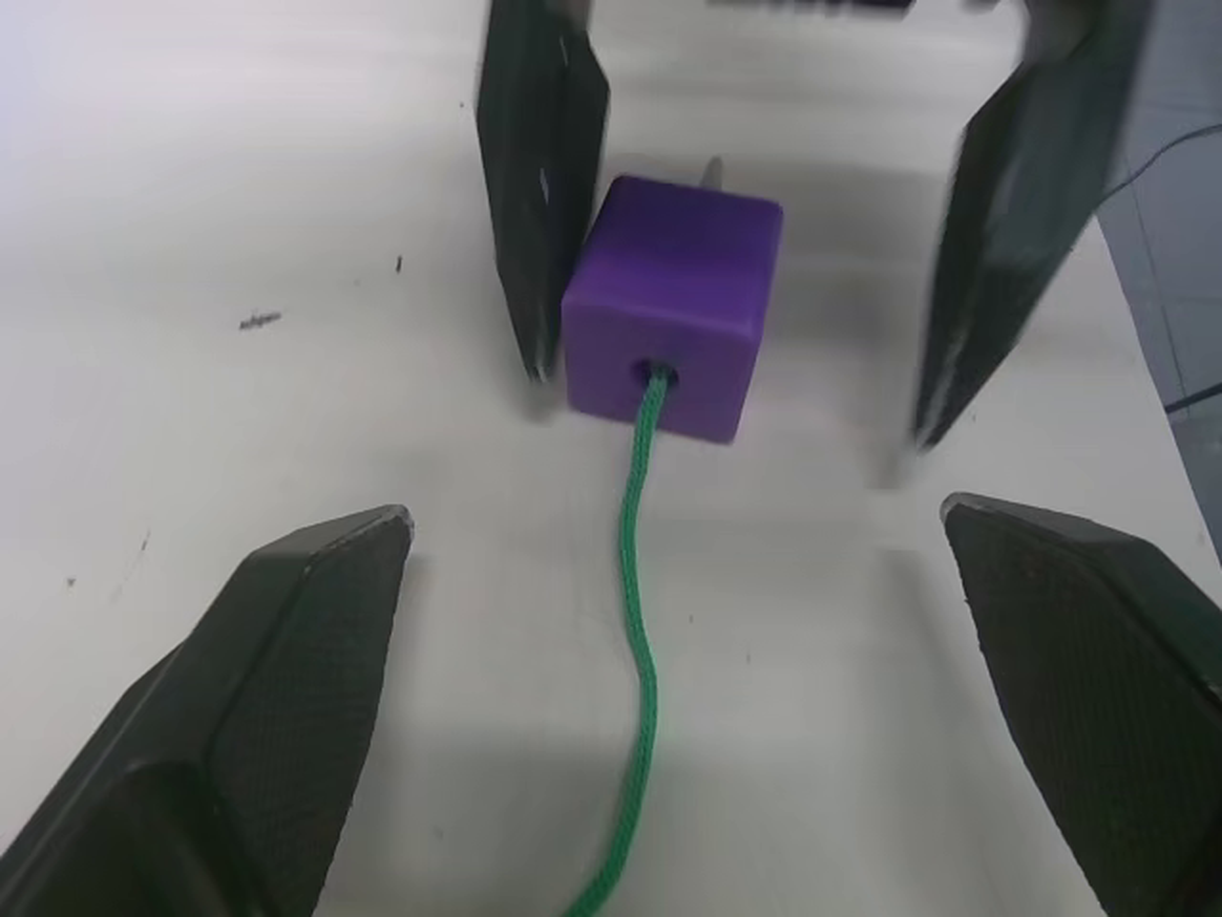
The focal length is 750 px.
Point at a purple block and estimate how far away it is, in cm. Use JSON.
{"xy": [673, 281], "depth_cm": 10.9}
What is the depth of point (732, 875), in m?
0.09
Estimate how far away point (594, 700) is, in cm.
10.2
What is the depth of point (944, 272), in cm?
10.9
